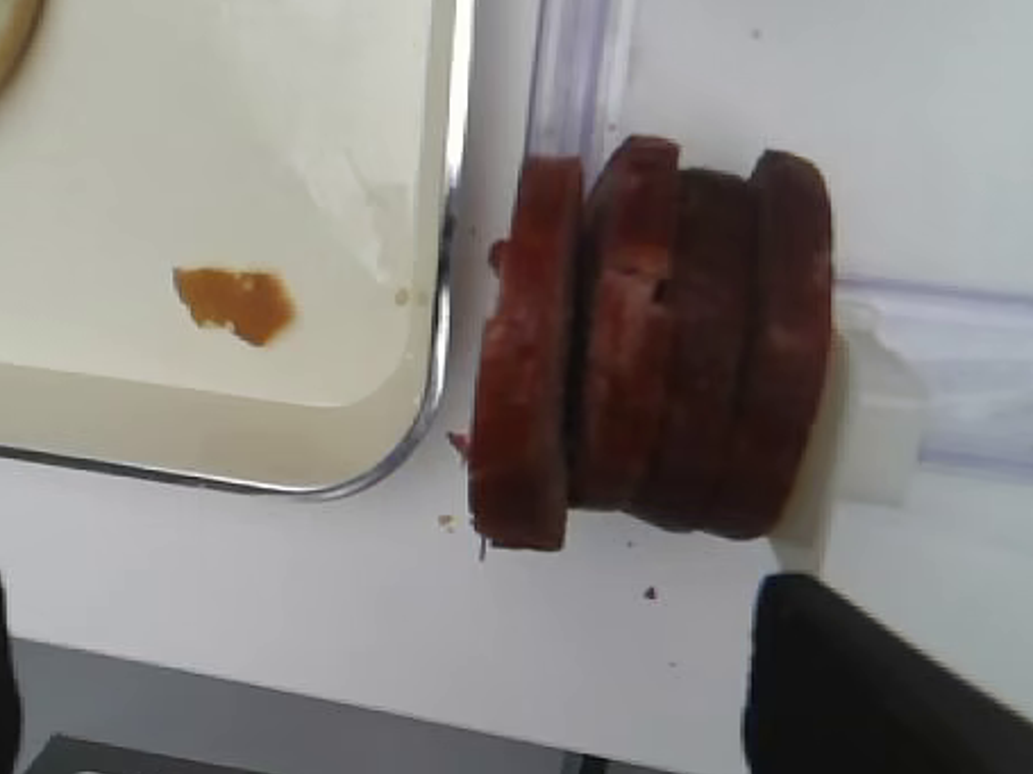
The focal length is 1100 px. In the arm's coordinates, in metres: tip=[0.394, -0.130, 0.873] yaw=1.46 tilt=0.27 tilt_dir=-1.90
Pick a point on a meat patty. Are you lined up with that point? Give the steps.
Meat patty: pixel (516, 446)
Going straight down, the gripper lands at: (454, 503)
Offset right in the image ~ 0.008 m
Offset up in the image ~ 0.010 m
Image right, in the arm's axes = (cos(yaw), sin(yaw)) = (cos(1.46), sin(1.46)) = (0.111, 0.994)
Image up, in the arm's axes = (-sin(yaw), cos(yaw)) = (-0.994, 0.111)
Move = offset right * image right + offset up * image up = 0.008 * (0.111, 0.994) + 0.010 * (-0.994, 0.111) = (-0.009, 0.009) m
New position = tip + move = (0.394, -0.130) + (-0.009, 0.009) = (0.385, -0.121) m
Length of the move = sqrt((-0.009)**2 + 0.009**2) = 0.013 m
Lined up (within 0.02 m)? 0.013 < 0.02, so yes
